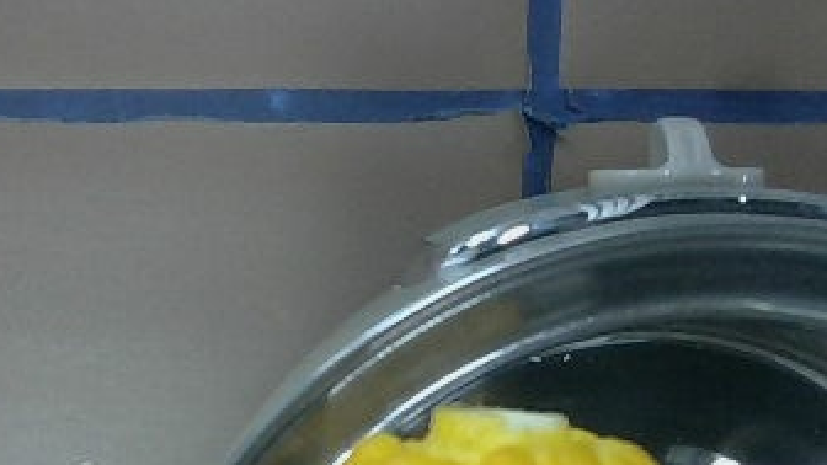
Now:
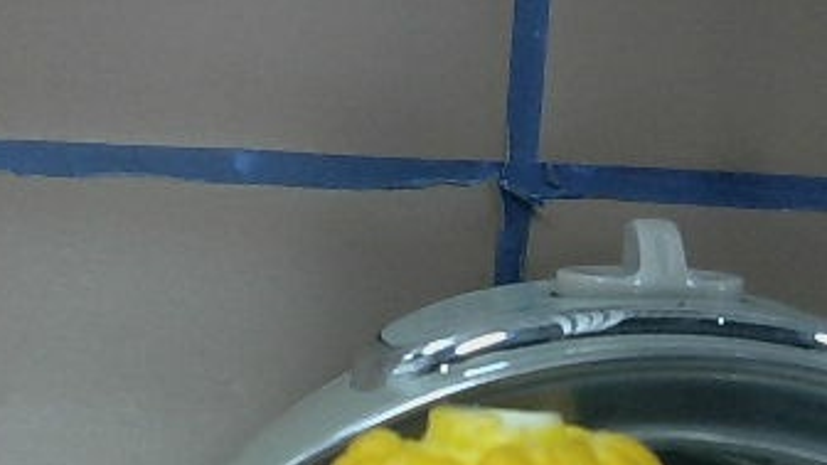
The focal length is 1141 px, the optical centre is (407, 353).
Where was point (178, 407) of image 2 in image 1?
[226, 338]
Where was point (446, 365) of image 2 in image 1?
[490, 254]
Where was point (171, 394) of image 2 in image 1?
[218, 326]
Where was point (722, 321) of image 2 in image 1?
[746, 199]
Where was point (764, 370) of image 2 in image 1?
[789, 235]
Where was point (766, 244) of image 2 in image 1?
[782, 157]
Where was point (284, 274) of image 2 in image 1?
[321, 206]
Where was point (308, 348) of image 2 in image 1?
[348, 276]
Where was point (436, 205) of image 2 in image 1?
[464, 134]
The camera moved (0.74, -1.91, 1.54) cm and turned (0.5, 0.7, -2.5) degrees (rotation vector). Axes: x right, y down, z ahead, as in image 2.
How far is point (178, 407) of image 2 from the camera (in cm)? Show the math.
In image 1: (226, 338)
Lens distortion: small
With the camera's turn undone = (226, 338) rotated by (-0.5, -0.7, 2.5) degrees = (212, 340)
Disparity in y = 340 − 407 = -67 px
Pixels from centre = 340 − 353 = -13 px
Depth = (focal length × move down − pixels from centre × move ahead) ÷ disparity = (1141 × (-1.91) − (-13) × 1.54) ÷ (-67) = (-2179.31 − (-20.02)) ÷ (-67) = -2159.29 ÷ (-67) = 32.2 cm
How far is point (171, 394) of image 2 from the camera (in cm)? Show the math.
In image 1: (218, 326)
Lens distortion: small
With the camera's turn undone = (218, 326) rotated by (-0.5, -0.7, 2.5) degrees = (205, 327)
Disparity in y = 327 − 394 = -67 px
Pixels from centre = 327 − 353 = -26 px
Depth = (focal length × move down − pixels from centre × move ahead) ÷ disparity = (1141 × (-1.91) − (-26) × 1.54) ÷ (-67) = (-2179.31 − (-40.04)) ÷ (-67) = -2139.27 ÷ (-67) = 31.9 cm
